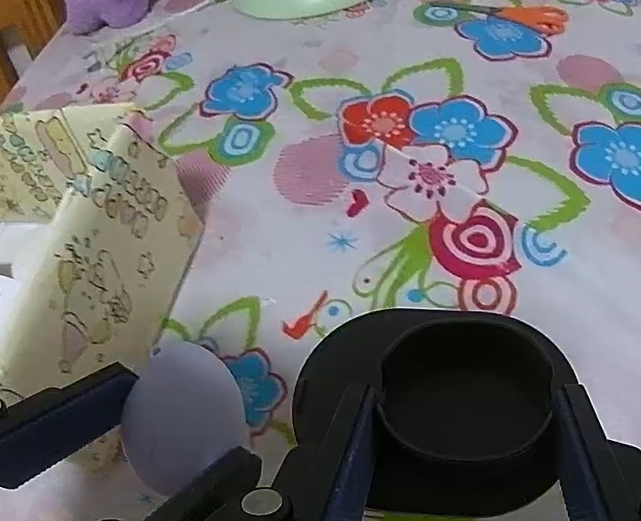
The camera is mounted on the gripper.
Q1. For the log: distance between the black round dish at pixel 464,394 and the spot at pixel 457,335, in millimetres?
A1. About 14 millimetres

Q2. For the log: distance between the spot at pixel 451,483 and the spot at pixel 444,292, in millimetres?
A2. About 163 millimetres

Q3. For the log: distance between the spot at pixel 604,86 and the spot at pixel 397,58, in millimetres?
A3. About 161 millimetres

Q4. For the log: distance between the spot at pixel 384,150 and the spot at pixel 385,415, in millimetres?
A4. About 240 millimetres

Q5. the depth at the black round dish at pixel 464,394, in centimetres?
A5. About 11.7 centimetres

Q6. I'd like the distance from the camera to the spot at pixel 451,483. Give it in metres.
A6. About 0.108 metres

